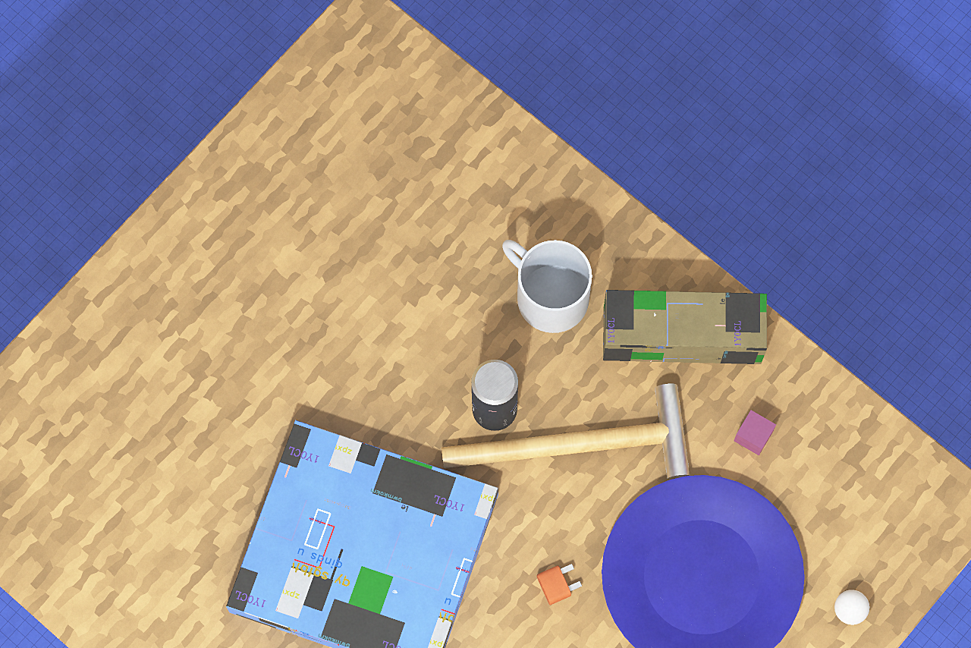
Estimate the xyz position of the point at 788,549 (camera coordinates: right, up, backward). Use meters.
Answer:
(0.350, -0.261, -2.993)

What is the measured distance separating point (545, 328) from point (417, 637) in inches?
15.81

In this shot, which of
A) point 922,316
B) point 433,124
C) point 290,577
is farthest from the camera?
point 922,316

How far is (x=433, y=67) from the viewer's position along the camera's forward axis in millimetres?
3175

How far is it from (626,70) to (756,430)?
117.2 centimetres

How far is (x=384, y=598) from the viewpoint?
2953 millimetres

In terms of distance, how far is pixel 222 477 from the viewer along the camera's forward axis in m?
3.04

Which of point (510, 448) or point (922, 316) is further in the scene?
point (922, 316)

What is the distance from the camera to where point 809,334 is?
3943 mm

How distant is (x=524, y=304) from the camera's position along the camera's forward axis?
9.948 feet

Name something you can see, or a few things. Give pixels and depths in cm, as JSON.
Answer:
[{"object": "box", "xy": [361, 545], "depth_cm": 296.9}]

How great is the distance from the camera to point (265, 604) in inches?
116.19

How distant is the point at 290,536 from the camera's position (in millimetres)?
2973

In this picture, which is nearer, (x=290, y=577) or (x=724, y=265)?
(x=290, y=577)

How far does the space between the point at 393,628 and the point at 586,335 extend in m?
0.42

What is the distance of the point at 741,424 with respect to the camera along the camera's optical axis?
305.1 centimetres

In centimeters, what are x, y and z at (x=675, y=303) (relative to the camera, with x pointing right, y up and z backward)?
(22.1, 2.3, -301.6)

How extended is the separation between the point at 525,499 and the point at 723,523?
9.13 inches
